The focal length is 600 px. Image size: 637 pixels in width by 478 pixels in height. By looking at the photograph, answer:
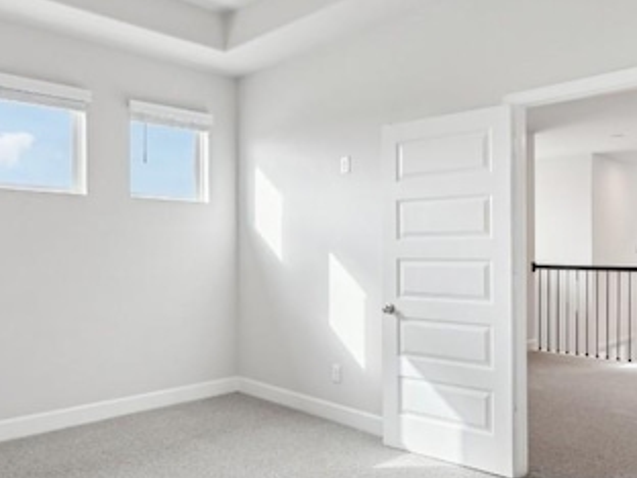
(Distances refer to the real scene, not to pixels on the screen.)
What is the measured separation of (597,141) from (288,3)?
5705mm

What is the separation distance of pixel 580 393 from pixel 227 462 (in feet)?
11.1

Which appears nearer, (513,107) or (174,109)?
(513,107)

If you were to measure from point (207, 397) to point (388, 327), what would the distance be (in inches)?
76.4

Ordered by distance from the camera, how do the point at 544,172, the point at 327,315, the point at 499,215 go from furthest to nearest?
the point at 544,172
the point at 327,315
the point at 499,215

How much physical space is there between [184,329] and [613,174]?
25.2 feet

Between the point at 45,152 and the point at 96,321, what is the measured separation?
1.31 m

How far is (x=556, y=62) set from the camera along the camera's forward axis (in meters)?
3.41

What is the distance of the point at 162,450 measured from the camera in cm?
382

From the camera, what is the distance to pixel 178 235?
5004 millimetres

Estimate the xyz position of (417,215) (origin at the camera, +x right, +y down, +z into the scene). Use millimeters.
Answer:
(617, -146, 3901)

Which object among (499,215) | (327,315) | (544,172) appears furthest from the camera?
(544,172)

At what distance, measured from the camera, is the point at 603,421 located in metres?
4.59

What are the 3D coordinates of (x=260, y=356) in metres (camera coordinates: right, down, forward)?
(-0.52, 1.02, 5.21)

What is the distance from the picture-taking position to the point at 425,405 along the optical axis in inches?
151

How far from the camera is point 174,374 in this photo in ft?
16.2

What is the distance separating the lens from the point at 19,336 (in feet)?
13.3

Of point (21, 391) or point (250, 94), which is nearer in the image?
point (21, 391)

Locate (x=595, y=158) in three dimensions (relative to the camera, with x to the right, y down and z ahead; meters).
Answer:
(4.08, -1.19, 9.32)

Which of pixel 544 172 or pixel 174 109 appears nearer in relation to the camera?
pixel 174 109

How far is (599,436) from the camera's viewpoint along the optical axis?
4.24 metres

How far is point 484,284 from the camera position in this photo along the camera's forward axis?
11.7 ft

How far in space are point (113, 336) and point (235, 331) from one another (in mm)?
1195
